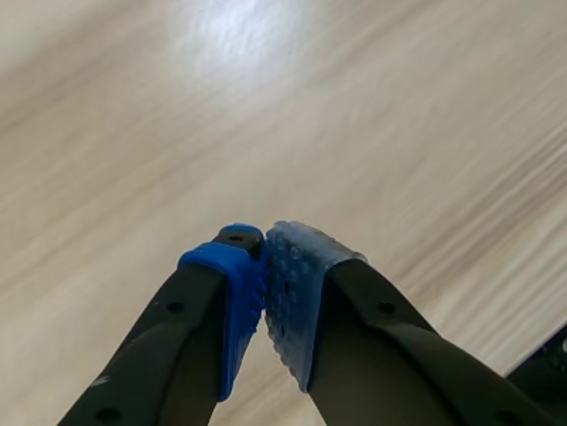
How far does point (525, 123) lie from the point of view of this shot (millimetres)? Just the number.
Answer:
226
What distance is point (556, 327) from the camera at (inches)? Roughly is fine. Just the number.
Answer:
8
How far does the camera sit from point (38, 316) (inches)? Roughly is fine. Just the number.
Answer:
7
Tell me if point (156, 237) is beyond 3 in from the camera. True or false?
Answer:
true
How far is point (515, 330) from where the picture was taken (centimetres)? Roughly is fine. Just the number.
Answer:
21
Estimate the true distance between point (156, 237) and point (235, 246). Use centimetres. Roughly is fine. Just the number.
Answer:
9
